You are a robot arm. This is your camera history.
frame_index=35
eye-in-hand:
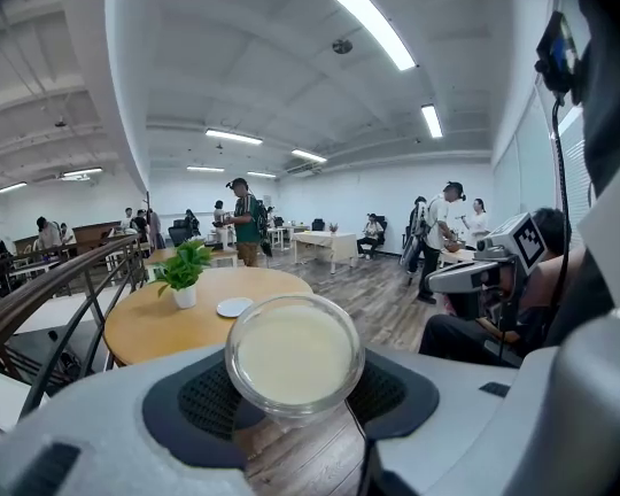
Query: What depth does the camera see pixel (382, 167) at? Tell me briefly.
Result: 4.96 m, roughly.
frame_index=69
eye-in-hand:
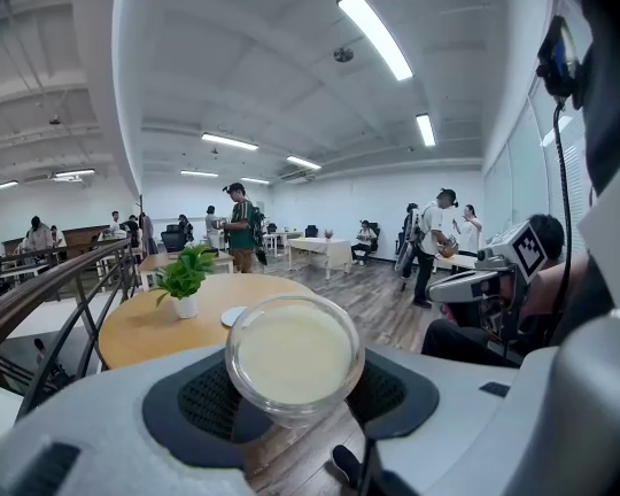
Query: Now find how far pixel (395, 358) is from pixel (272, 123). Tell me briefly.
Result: About 4.95 m, straight-line.
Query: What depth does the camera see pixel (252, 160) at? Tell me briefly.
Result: About 5.70 m from the camera.
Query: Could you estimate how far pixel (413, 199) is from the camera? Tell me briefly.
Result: Close to 4.49 m.
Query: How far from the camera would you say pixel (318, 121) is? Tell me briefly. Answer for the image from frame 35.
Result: Looks like 4.04 m.
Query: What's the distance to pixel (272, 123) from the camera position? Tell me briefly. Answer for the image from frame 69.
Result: Around 3.76 m.
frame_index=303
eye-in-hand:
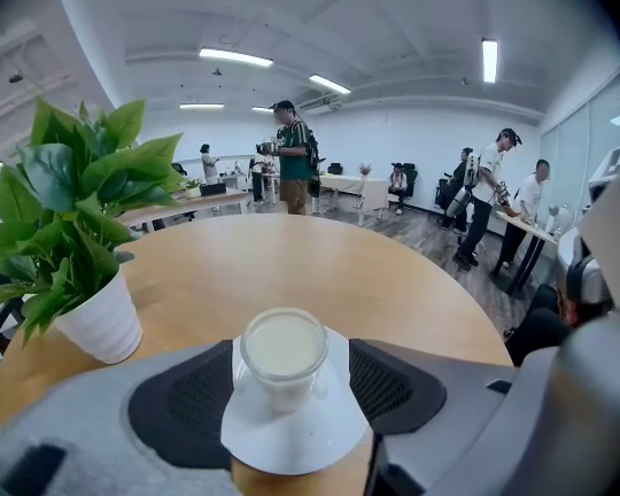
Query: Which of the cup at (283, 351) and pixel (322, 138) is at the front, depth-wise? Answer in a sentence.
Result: I'd say the cup at (283, 351).
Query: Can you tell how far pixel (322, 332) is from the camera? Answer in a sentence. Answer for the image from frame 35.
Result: Pixel (322, 332) sits about 0.07 m away.
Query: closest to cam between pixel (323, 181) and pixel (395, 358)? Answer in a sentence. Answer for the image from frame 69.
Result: Pixel (395, 358) is nearer.
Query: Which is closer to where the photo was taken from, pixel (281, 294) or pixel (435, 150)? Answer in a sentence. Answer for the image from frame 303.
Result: Pixel (281, 294) is closest.
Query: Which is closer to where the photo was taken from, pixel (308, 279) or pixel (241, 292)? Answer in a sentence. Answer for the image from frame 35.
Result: It looks like pixel (241, 292) is nearer.
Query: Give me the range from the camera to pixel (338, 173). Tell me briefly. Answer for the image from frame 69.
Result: Looks like 5.69 m.
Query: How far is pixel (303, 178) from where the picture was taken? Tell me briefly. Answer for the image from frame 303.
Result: Roughly 1.91 m from the viewpoint.
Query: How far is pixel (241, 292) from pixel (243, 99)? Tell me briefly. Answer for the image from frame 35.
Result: approx 4.03 m
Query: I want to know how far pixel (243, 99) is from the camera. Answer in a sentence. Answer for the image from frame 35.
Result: I'd estimate 2.83 m.
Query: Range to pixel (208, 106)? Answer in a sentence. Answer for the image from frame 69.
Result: That's 2.65 m.
